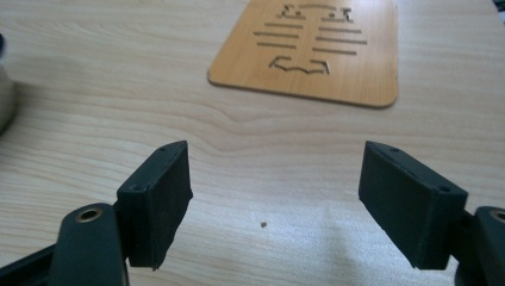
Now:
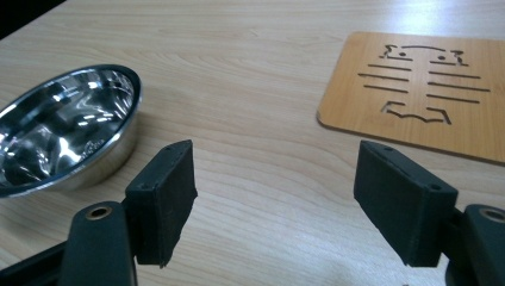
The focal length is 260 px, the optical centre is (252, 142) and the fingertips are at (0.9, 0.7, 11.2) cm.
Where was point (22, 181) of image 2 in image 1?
out of view
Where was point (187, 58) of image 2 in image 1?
[87, 27]
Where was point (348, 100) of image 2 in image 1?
[239, 58]
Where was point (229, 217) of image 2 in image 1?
[103, 179]
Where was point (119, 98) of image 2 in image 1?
out of view
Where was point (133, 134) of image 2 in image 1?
[8, 106]
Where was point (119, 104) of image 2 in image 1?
out of view
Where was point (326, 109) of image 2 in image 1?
[217, 67]
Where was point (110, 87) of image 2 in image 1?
out of view
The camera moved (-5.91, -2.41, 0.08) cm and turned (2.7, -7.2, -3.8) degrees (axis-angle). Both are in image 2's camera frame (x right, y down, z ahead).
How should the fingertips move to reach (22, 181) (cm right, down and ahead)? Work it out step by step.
Match in image 1: out of view, so can't triangulate
Depth ≈ 19.8 cm
Right of the camera ≈ -17.7 cm
Down from the camera ≈ 3.0 cm
From the fingertips = (right, down, depth) - fingertips = (-17.7, 3.0, 19.8) - (0.9, 0.7, 11.2) = (-18.6, 2.3, 8.6) cm
Between the fingers? no
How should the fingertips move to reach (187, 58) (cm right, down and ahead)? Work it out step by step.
Match in image 1: (87, 27)
Lens distortion: small
Without the rotation = (87, 27) rotated by (-2.7, 7.2, 3.8) degrees = (139, 40)
Parallax in x = 139 - 187 = -48 px
Pixels from centre = 139 - 252 = -113 px
Depth = (focal length * move right - pixels from centre * move ahead) / parallax = (260 * (-5.91) - (-113) * 0.08) / (-48) = (-1536.6 - (-9.04)) / (-48) = -1527.56 / (-48) = 31.8 cm
Right of the camera = (x - centre x) * depth / focal length = (187 - 252) * 31.8 / 260 = -8.0 cm
Down from the camera = (y - centre y) * depth / focal length = (58 - 142) * 31.8 / 260 = -10.3 cm
From the fingertips = (right, down, depth) - fingertips = (-8.0, -10.3, 31.8) - (0.9, 0.7, 11.2) = (-8.9, -11.0, 20.6) cm
Between the fingers? no
